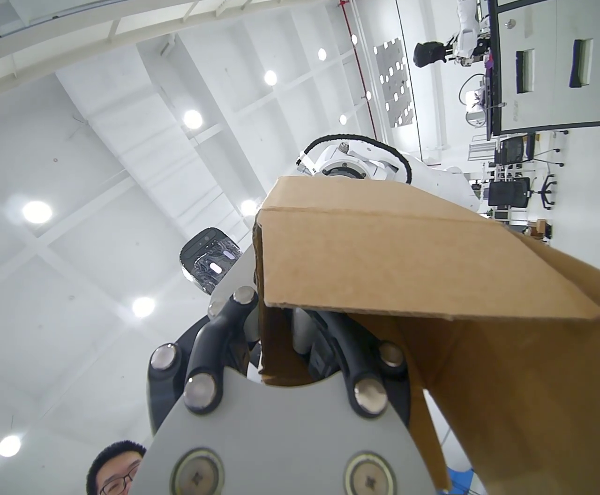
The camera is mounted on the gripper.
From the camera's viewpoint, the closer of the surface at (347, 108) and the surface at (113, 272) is the surface at (113, 272).
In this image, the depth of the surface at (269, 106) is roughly 3.85 metres.
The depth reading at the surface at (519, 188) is 3.67 metres.
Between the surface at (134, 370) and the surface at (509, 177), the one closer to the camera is the surface at (134, 370).
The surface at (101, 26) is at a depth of 2.00 metres.
